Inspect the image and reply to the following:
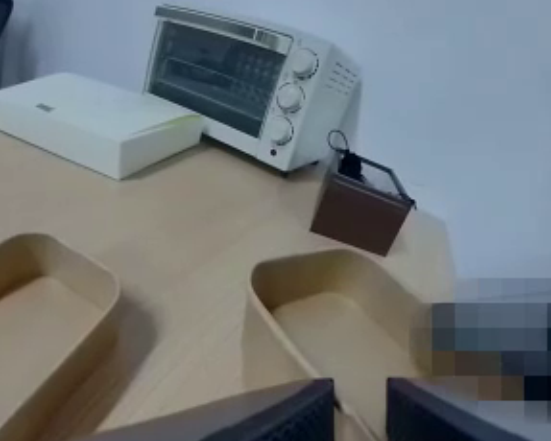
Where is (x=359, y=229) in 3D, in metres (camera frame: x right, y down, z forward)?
(0.123, 0.012, 0.410)

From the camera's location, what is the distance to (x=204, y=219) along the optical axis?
38.5 centimetres

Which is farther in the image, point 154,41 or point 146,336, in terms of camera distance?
point 154,41

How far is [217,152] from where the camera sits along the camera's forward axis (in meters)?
0.617

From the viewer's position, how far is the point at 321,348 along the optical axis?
168 millimetres

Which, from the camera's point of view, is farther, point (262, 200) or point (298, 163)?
point (298, 163)

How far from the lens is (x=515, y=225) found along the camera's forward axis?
1.926 ft

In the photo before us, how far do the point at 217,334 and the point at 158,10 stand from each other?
0.647 meters

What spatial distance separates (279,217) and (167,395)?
0.300 m

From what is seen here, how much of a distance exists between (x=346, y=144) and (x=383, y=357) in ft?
2.196

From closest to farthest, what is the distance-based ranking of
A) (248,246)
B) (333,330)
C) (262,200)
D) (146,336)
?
(333,330), (146,336), (248,246), (262,200)

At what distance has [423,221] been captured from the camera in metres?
0.632

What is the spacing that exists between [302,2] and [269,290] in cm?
82.0

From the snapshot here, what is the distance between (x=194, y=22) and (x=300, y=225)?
18.09 inches

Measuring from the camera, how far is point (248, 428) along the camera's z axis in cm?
6.6

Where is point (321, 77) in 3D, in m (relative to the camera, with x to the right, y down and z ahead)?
(0.072, -0.255, 0.482)

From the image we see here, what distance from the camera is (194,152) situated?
0.576 metres

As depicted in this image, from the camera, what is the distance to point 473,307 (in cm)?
12.0

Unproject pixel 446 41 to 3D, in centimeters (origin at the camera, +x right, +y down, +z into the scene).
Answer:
(38.6, -45.0, 55.6)

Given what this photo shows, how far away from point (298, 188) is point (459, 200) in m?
0.437

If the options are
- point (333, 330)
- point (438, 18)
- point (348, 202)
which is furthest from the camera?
point (438, 18)

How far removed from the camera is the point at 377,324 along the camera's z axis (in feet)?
0.604

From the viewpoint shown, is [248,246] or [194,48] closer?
[248,246]
